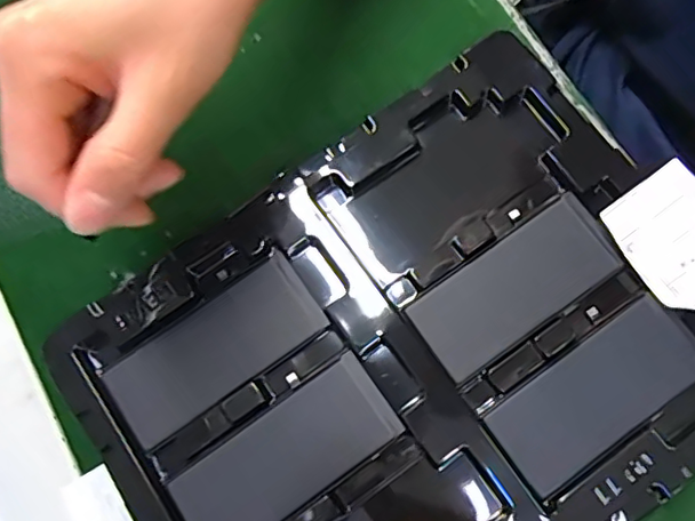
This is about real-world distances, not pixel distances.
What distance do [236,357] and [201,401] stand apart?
0.081ft

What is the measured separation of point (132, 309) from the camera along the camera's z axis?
30.2cm

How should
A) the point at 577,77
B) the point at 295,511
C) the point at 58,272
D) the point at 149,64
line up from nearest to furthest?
the point at 149,64 → the point at 295,511 → the point at 58,272 → the point at 577,77

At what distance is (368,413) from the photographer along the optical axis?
0.288 m

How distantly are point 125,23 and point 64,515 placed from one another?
0.696 ft

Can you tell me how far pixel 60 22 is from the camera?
0.206m

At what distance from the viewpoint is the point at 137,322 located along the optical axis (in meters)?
0.300

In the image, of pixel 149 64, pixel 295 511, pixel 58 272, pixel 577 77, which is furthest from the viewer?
pixel 577 77

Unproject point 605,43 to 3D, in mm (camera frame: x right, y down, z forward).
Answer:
(148, -125, 360)

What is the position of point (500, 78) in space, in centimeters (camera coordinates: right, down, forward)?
(7.6, -9.1, 31.6)

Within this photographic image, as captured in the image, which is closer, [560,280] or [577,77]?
[560,280]

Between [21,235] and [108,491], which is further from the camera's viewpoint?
[21,235]

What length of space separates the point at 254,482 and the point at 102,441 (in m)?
0.072

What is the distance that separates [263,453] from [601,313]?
166mm

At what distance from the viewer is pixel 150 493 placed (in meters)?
0.287

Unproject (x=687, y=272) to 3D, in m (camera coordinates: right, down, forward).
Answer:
(0.155, 0.005, 0.284)

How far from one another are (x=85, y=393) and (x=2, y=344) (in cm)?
4.9

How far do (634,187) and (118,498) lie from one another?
0.902ft

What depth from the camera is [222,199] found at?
326 mm

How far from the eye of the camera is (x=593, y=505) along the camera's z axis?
264 millimetres

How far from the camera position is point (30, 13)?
0.670ft

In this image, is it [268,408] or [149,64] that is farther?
[268,408]

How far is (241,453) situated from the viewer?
0.288 metres
